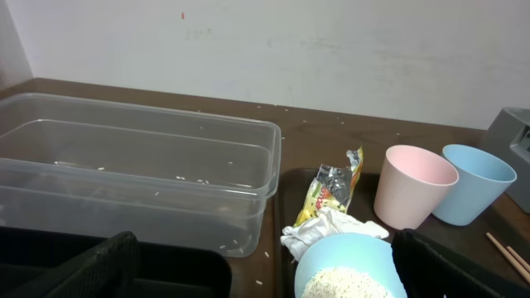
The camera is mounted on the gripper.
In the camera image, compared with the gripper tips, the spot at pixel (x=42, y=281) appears lower.
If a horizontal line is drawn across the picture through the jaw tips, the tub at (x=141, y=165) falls above it.
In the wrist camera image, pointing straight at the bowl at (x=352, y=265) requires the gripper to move down.
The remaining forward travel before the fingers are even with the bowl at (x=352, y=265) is 10.5 centimetres.
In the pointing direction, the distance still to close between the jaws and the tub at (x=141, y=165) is 24.4 centimetres.
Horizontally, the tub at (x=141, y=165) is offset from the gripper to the left.
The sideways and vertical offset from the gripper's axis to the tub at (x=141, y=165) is 17.0 centimetres left and 10.7 centimetres down.
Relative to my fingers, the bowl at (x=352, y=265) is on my right.
